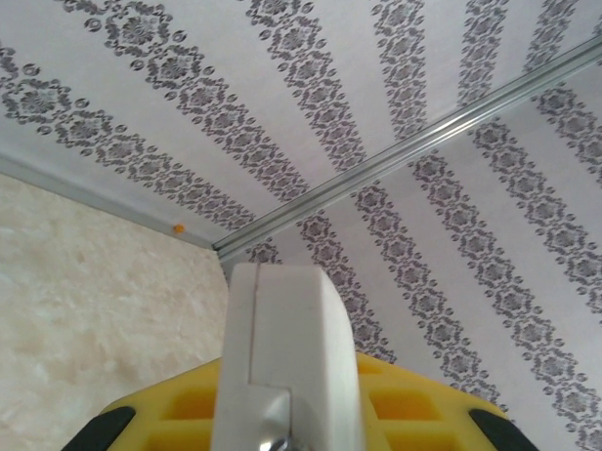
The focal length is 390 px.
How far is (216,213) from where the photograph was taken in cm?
76.0

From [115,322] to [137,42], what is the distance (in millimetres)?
310

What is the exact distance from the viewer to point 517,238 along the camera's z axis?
0.711 metres

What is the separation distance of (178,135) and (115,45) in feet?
0.523

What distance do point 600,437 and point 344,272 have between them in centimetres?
48.9

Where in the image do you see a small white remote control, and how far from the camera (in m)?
(284, 322), 0.057 m

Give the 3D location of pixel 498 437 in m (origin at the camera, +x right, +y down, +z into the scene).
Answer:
(0.029, 0.031, 0.056)

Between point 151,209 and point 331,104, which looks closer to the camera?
point 331,104

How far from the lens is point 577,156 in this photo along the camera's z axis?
714 millimetres

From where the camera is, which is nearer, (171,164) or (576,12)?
(171,164)

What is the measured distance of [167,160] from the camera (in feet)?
1.852

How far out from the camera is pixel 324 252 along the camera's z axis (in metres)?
0.820

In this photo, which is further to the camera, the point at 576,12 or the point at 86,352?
the point at 576,12

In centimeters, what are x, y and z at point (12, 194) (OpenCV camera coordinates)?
(-30.4, -3.2, 39.8)

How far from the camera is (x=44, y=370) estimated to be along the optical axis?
1.103 ft

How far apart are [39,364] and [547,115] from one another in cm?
89.1

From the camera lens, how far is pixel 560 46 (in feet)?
2.370

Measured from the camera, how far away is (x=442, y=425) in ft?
0.194
